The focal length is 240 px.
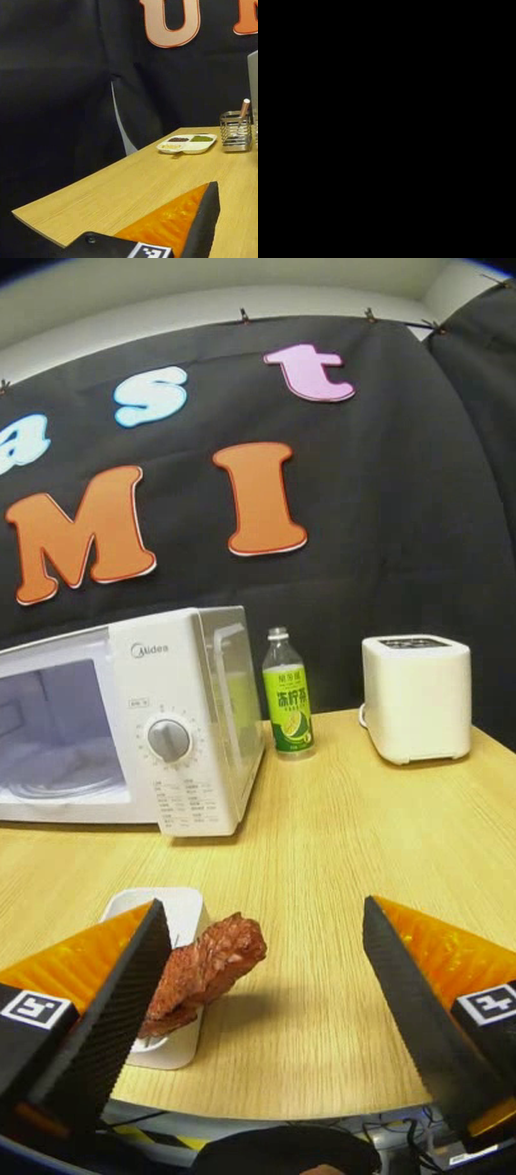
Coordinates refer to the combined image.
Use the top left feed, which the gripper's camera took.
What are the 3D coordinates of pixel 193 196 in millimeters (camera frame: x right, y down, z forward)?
(33, 45, 131)

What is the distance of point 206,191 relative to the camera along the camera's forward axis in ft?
0.439

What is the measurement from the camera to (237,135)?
1.867 ft

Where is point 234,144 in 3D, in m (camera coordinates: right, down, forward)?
(0.263, 0.051, 0.564)

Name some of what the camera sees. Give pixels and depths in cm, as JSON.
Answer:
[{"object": "metal holder", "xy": [235, 133], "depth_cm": 57.4}, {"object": "divided condiment dish", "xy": [186, 143], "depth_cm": 67.5}]

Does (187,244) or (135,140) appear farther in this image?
(135,140)

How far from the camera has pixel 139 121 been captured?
120.8 centimetres

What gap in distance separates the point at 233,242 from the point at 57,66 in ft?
2.960

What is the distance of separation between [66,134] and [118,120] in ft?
1.071

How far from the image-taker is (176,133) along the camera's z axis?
916 mm

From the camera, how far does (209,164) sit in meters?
0.518

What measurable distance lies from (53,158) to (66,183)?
12.3 centimetres

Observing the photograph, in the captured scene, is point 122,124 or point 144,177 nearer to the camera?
point 144,177

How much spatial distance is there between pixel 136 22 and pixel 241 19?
0.506 m

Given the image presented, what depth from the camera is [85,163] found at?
104.3 centimetres

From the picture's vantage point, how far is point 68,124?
978 millimetres

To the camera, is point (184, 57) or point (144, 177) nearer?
point (144, 177)

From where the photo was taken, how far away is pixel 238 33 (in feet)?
2.515
